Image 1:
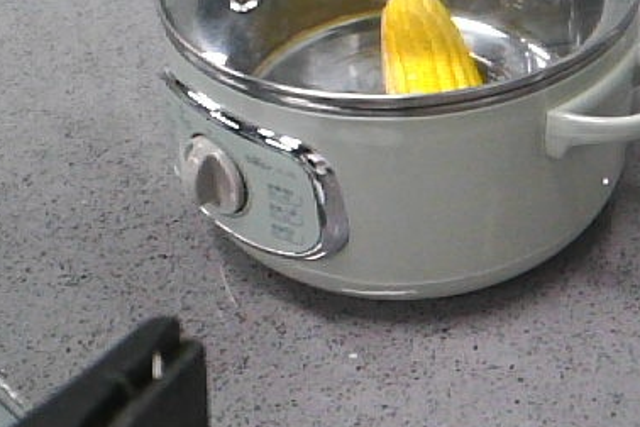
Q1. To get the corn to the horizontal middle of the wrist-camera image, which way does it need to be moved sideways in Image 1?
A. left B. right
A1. A.

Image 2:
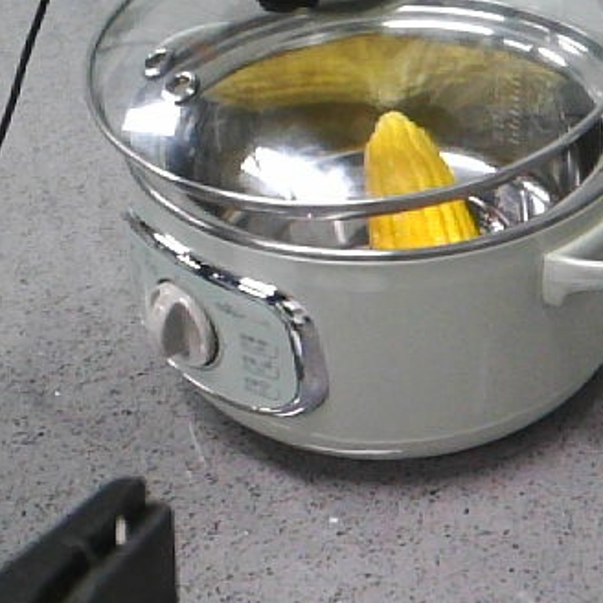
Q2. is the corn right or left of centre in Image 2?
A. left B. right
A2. B.

